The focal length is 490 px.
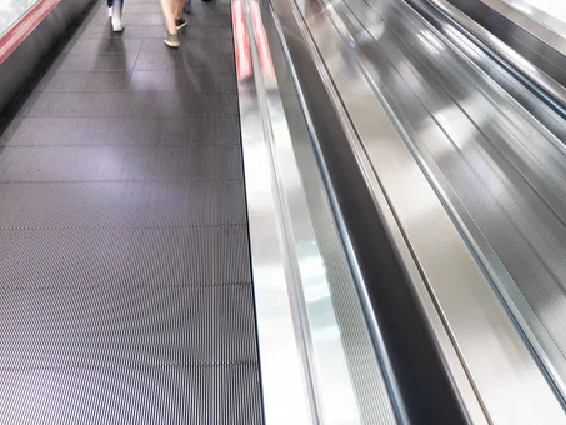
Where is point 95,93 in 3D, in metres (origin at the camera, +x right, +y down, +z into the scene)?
(-1.40, -0.89, 3.54)

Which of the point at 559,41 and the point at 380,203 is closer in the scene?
the point at 380,203

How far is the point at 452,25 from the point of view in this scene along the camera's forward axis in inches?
122

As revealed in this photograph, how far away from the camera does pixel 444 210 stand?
2355 mm

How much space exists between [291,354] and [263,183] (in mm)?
1102

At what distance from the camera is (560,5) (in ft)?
17.0

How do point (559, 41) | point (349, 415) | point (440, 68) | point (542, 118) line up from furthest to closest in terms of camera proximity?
point (559, 41) > point (440, 68) > point (542, 118) > point (349, 415)

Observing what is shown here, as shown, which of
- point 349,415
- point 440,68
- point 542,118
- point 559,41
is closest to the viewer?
point 349,415

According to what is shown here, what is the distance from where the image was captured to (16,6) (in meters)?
3.87

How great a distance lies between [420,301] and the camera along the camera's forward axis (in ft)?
6.12

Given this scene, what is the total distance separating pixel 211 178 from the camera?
108 inches

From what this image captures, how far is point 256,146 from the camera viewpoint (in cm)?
294

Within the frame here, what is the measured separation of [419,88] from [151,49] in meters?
2.37

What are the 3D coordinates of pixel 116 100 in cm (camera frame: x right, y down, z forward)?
(-121, -81, 346)

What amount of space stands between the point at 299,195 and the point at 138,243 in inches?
31.2

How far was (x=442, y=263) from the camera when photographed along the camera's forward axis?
2068 millimetres

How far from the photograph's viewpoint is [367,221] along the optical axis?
2076 mm

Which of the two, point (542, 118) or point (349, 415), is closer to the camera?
point (349, 415)

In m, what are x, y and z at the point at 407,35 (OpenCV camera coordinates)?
(1.06, -1.51, 4.13)

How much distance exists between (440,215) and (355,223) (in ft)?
1.75

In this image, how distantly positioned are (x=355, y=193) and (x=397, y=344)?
2.66ft

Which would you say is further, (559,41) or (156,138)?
(559,41)

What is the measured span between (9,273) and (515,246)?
2.18m
